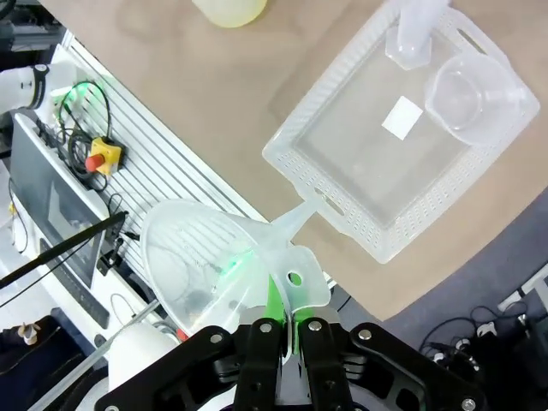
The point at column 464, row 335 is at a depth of 131.1 centimeters.
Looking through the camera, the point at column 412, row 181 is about 40.3 centimeters away.
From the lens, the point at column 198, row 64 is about 44.9 centimeters away.
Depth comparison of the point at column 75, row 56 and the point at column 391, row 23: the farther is the point at column 75, row 56.
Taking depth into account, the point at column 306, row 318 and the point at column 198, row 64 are 45.3 centimeters apart.
